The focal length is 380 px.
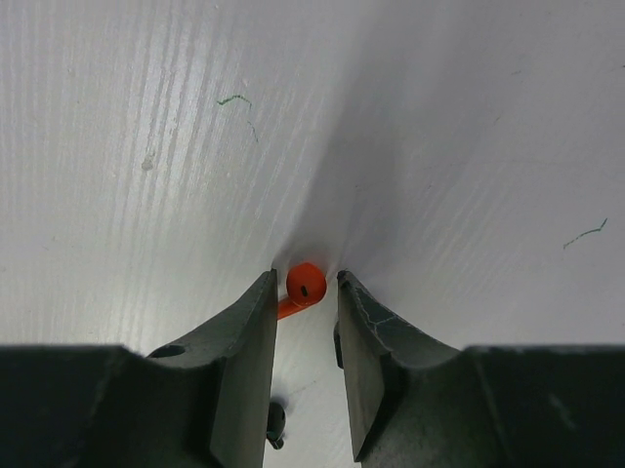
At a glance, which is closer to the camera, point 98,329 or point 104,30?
point 104,30

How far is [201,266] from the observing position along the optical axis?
151 mm

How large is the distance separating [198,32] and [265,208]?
6.0cm

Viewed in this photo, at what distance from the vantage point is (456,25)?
0.112 meters

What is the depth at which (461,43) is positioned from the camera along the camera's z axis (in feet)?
0.373

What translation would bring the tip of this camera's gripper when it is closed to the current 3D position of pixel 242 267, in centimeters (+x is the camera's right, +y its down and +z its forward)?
(-2.6, -0.4, 0.1)

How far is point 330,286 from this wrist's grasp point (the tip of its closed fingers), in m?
0.011

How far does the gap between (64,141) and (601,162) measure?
7.24 inches

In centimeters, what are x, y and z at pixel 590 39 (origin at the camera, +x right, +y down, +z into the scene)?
(8.3, -5.8, 11.2)

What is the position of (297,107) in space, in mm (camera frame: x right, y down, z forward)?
(-5, -41, 123)

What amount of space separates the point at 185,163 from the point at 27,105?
0.054 metres

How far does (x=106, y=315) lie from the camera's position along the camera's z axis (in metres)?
0.163

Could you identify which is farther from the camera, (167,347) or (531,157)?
(531,157)

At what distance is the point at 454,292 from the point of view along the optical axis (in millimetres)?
153

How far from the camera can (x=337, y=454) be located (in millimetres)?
200

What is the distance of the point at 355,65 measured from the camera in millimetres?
117

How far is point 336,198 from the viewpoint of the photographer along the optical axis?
13.7 centimetres

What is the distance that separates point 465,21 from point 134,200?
0.124 metres

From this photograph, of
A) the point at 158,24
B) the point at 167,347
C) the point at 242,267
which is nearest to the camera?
the point at 167,347

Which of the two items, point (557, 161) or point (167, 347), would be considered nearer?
point (167, 347)

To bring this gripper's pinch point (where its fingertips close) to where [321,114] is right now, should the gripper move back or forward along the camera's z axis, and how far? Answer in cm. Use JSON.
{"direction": "back", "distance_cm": 2.5}

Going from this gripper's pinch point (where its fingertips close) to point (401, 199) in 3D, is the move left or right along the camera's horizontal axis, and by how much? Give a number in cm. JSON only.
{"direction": "right", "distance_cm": 3.4}

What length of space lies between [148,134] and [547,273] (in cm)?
15.7

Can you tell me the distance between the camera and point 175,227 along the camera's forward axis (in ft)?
0.471

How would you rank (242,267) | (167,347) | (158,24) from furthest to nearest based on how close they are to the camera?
(242,267) > (158,24) > (167,347)

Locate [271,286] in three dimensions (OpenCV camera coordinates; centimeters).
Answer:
(-1.3, 1.7, 12.7)

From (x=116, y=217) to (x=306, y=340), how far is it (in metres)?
0.091
